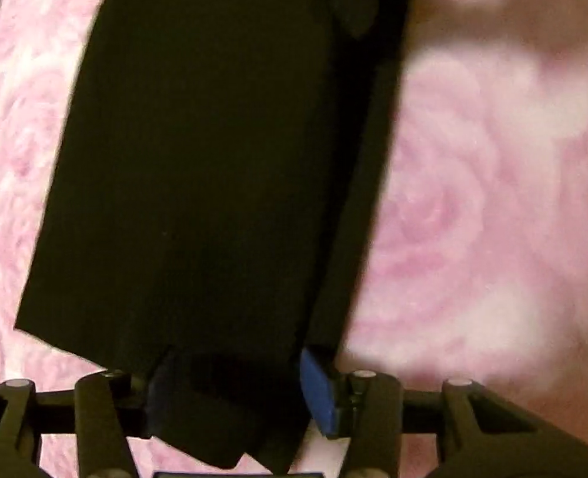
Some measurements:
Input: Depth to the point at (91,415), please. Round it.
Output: I'd estimate 8 cm.
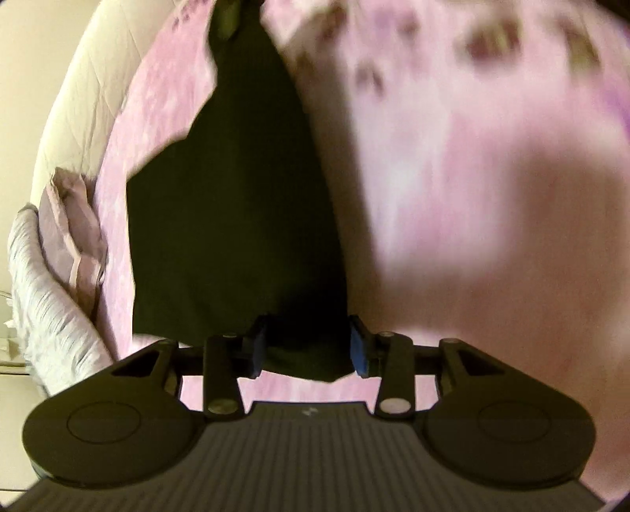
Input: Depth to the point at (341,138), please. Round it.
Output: I'd estimate 20 cm.
